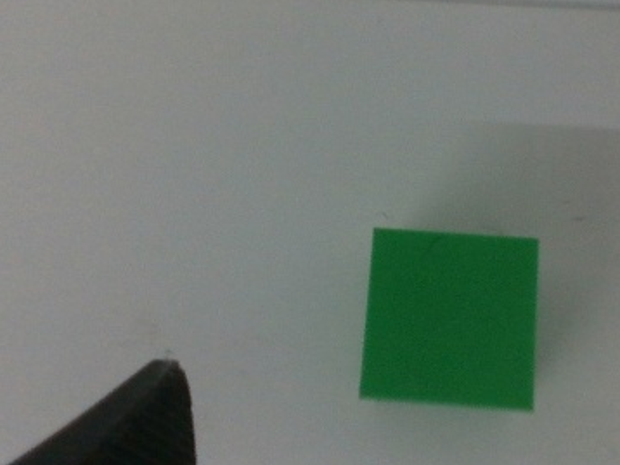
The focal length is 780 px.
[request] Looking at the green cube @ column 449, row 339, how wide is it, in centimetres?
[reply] 5.0 cm
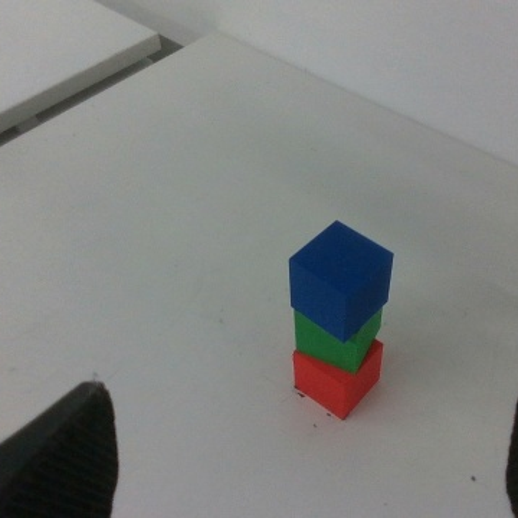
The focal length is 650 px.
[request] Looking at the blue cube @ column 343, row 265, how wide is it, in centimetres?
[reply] 6.7 cm
